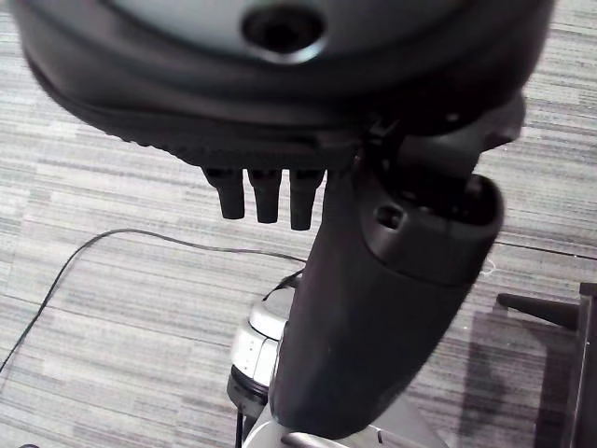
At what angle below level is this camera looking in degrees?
81°.

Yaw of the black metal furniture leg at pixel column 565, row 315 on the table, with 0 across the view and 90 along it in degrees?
14°.

